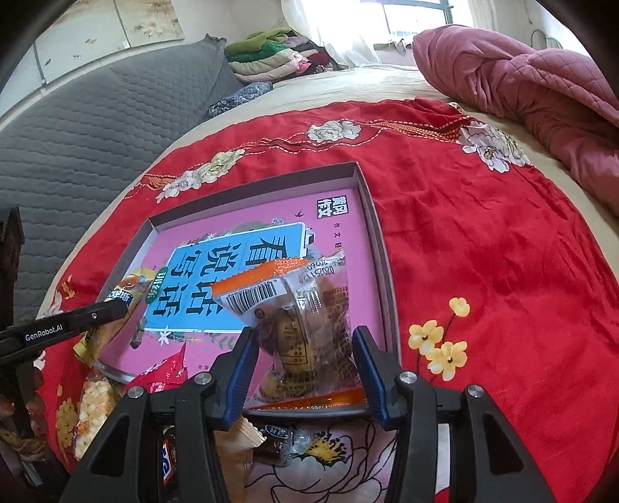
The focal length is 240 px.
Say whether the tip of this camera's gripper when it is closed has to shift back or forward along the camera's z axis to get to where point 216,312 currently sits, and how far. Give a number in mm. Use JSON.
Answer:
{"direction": "forward", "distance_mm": 52}

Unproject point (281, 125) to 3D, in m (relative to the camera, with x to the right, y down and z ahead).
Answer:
(-0.056, -0.314, 0.442)

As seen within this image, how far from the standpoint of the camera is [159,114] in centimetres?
72.7

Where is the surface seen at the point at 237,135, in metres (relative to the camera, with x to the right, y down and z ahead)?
(-0.164, -0.322, 0.480)

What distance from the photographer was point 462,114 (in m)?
0.262

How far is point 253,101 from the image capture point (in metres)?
0.921

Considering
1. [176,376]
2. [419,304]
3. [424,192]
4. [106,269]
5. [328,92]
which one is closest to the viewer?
[176,376]

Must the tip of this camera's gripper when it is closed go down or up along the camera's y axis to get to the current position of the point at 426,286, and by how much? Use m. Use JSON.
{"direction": "up", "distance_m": 0.026}

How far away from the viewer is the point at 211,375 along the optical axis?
0.073m

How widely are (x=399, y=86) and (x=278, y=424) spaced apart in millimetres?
907

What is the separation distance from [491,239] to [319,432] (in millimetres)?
196

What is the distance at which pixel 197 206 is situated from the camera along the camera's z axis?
0.279m

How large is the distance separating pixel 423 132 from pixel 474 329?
31.3 centimetres

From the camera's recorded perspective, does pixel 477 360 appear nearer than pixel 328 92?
Yes

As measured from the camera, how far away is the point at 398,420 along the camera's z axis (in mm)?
60

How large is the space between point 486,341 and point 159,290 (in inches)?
11.63

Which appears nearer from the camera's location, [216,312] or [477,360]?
[477,360]

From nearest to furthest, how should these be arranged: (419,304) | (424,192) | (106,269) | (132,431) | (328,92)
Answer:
(132,431), (419,304), (424,192), (106,269), (328,92)

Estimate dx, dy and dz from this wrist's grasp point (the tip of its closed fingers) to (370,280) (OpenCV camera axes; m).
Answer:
(0.044, -0.030, 0.035)

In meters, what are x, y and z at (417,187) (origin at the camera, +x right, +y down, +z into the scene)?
(0.111, -0.084, 0.210)

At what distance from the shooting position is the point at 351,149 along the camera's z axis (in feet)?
0.982

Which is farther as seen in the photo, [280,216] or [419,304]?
[280,216]

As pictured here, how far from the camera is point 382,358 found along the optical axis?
0.085 metres

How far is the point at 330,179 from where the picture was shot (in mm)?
244

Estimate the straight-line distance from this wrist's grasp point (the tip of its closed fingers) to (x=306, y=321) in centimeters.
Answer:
3.7

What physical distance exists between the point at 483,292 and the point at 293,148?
328 millimetres

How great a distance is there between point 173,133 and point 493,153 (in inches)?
44.99
